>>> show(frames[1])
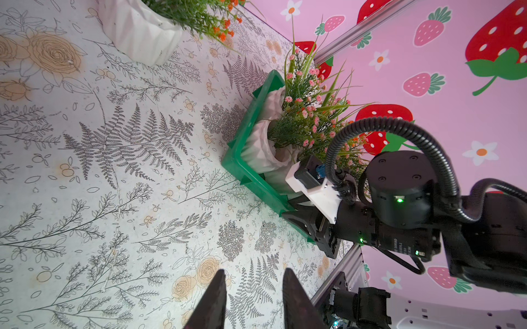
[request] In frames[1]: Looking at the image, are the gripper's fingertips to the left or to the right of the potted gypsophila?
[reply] Right
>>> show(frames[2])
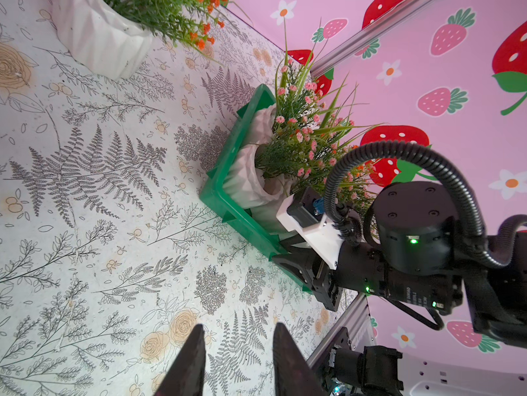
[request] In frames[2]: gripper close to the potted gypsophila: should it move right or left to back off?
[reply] Right
